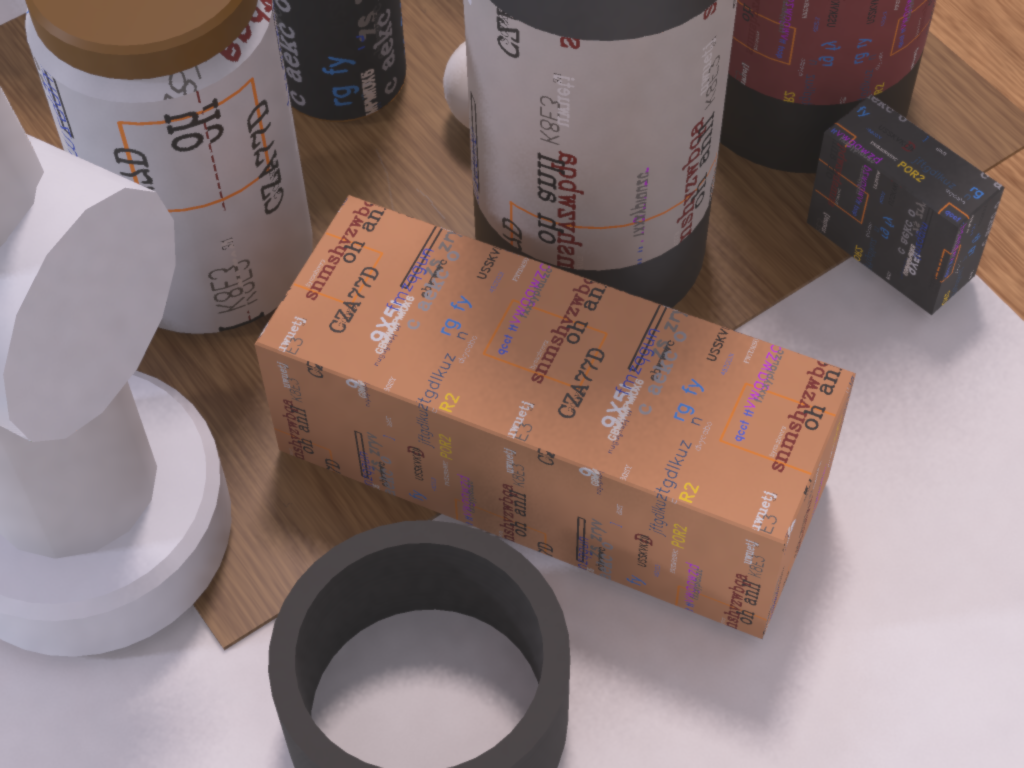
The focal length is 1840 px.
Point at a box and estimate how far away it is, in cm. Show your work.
Location: (902, 203)
Opposite edges: (821, 149), (980, 259)
Apparent size = √((980 - 821)² + (259 - 149)²) = 193 px
True size ≈ 7.2 cm
Depth = focal length · true size / apparent size = 1840 · 7.2 / 193 = 68.6 cm
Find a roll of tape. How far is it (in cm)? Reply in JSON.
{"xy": [410, 583], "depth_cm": 60.5}
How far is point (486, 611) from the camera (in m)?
0.611
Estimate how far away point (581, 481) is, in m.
0.577
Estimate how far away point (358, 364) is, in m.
0.591
